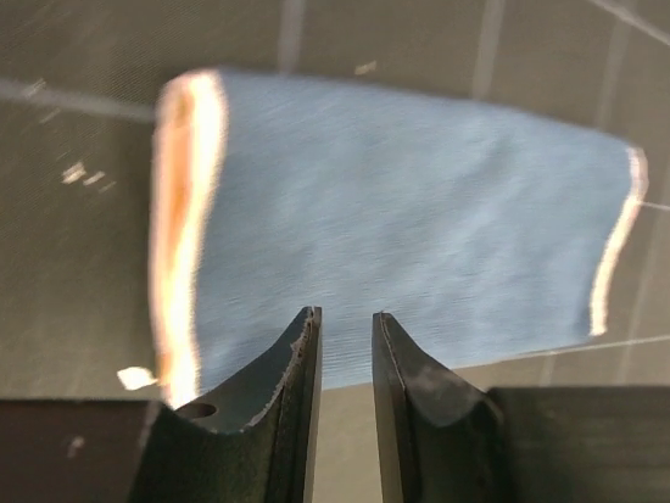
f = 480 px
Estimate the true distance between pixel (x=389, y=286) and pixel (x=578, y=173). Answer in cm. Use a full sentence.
The real-world distance between pixel (x=389, y=286) and pixel (x=578, y=173) is approximately 13.0 centimeters.
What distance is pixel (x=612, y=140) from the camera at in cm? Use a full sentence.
Pixel (x=612, y=140) sits 26.8 centimeters from the camera.
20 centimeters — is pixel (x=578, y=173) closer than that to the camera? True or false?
false
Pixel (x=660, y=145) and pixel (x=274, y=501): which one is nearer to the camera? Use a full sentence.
Checking pixel (x=660, y=145) against pixel (x=274, y=501), the one with less depth is pixel (x=274, y=501).
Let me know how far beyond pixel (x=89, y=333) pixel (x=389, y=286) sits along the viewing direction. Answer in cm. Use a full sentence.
Compared with pixel (x=89, y=333), pixel (x=389, y=286) is farther from the lens by 4.7 centimeters.
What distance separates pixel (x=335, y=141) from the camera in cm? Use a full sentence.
Relative to the camera, pixel (x=335, y=141) sits at a depth of 19.5 centimeters.
